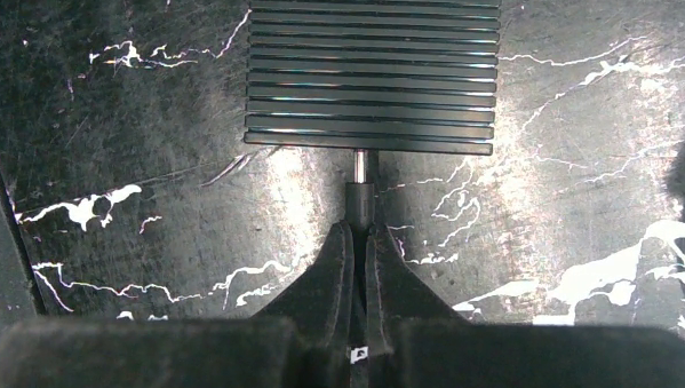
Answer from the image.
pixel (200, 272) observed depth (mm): 167
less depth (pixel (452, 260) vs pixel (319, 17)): pixel (319, 17)
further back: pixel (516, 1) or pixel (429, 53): pixel (516, 1)
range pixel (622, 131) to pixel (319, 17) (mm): 101
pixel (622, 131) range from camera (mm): 147
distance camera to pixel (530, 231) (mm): 154
